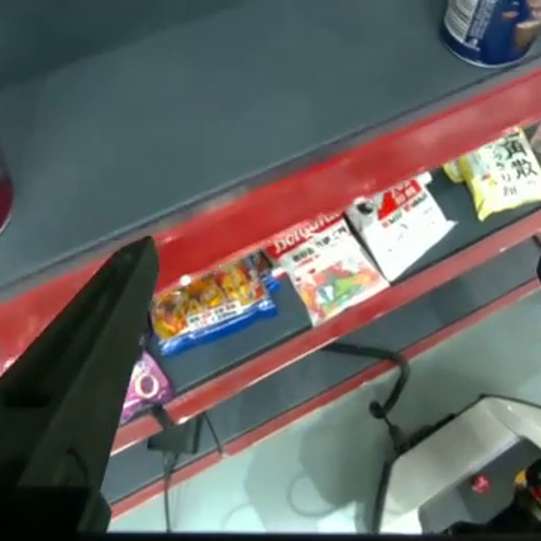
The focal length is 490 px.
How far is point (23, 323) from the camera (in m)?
0.271
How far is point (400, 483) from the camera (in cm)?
91.5
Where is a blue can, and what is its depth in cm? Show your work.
Location: (490, 27)
Endpoints: (441, 33), (538, 33)
Apparent size = 538 - 441 = 97 px
True size ≈ 6.2 cm
Depth = focal length × true size / apparent size = 490 × 6.2 / 97 = 31.3 cm
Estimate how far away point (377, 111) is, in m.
0.315
